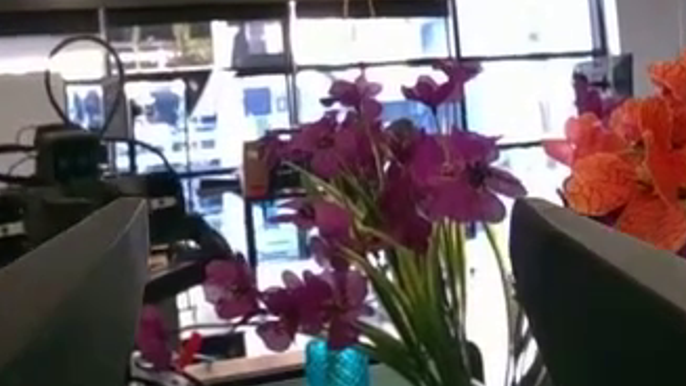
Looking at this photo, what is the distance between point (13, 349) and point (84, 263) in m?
0.018

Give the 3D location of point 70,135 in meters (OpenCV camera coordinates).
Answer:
(-0.252, -0.053, 0.610)

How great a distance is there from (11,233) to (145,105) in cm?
436.3

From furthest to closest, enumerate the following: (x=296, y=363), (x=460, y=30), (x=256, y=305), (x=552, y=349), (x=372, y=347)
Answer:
1. (x=460, y=30)
2. (x=296, y=363)
3. (x=372, y=347)
4. (x=256, y=305)
5. (x=552, y=349)

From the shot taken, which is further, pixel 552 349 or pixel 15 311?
pixel 552 349

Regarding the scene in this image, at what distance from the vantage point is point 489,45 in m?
5.010

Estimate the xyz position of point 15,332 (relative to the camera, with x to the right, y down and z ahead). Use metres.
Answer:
(-0.031, 0.013, 0.064)

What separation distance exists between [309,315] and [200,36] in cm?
475.4

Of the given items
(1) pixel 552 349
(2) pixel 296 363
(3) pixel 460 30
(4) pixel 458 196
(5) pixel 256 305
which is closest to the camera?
(1) pixel 552 349

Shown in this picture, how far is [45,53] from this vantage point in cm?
463.0

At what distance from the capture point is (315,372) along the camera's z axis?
60.3 cm

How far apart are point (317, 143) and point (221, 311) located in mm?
91

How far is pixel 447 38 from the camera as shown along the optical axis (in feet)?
16.596

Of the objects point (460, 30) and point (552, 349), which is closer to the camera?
point (552, 349)

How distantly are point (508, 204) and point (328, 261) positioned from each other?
79 mm

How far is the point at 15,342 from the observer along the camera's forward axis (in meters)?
0.062

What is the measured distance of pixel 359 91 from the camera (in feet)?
1.135

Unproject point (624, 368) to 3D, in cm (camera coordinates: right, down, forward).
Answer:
(3.3, 2.0, 8.6)

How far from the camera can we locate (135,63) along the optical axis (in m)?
4.717

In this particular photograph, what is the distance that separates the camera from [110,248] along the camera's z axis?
0.276 feet

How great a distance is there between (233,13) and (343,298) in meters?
4.798

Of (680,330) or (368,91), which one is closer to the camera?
(680,330)

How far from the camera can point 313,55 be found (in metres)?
4.893
